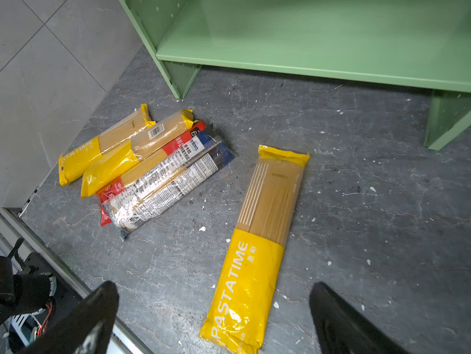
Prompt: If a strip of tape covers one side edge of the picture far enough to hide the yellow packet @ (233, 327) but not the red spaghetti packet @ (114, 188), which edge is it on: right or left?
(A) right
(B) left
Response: A

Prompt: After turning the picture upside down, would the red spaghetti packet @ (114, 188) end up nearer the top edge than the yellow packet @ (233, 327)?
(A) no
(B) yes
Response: A

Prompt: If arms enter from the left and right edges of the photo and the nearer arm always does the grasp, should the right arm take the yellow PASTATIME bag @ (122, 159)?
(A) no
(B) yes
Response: A

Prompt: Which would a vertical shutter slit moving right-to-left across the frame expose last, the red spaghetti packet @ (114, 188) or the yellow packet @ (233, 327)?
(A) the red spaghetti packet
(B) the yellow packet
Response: A

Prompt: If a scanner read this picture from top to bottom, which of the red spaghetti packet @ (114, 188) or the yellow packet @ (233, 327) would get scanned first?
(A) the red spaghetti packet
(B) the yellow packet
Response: A

